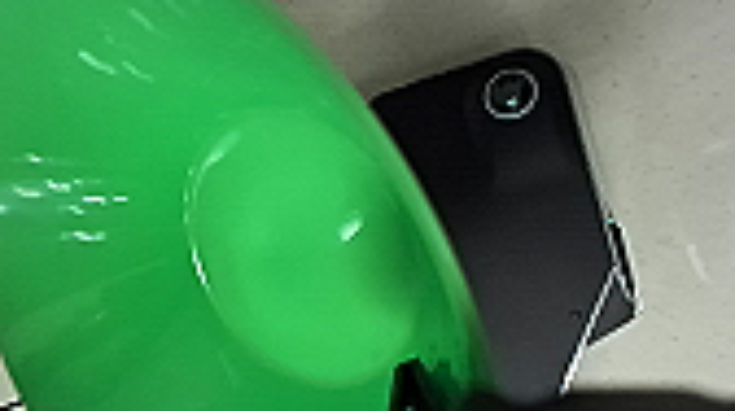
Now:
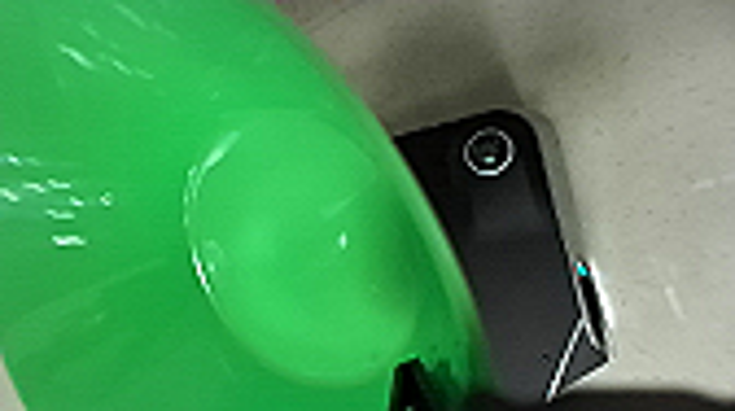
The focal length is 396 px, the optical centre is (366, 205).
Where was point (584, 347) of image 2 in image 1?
[614, 298]
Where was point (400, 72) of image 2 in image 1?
[403, 29]
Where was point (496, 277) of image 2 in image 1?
[520, 229]
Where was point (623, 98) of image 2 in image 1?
[643, 47]
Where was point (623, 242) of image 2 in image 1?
[642, 200]
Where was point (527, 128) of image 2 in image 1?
[552, 66]
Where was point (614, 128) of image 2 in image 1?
[634, 80]
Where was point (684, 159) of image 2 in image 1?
[709, 110]
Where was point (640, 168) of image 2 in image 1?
[662, 121]
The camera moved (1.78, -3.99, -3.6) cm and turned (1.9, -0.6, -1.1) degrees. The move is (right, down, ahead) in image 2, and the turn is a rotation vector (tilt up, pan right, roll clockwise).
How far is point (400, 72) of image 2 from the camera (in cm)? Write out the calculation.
Match in image 1: (403, 29)
Lens distortion: small
Corrected for the turn = (403, 29) rotated by (-1.9, 0.6, 1.1) degrees = (410, 45)
Parallax in y = 45 - 72 = -27 px
Pixels from centre = 45 - 205 = -160 px
Depth = (focal length * move down - pixels from centre * move ahead) / parallax = (396 * (-3.99) - (-160) * (-3.6)) / (-27) = (-1580.04 - 576) / (-27) = -2156.04 / (-27) = 79.9 cm
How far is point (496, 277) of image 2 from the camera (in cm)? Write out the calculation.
Match in image 1: (520, 229)
Lens distortion: small
Corrected for the turn = (520, 229) rotated by (-1.9, 0.6, 1.1) degrees = (525, 245)
Parallax in y = 245 - 277 = -32 px
Pixels from centre = 245 - 205 = 40 px
Depth = (focal length * move down - pixels from centre * move ahead) / parallax = (396 * (-3.99) - 40 * (-3.6)) / (-32) = (-1580.04 - (-144)) / (-32) = -1436.04 / (-32) = 44.9 cm
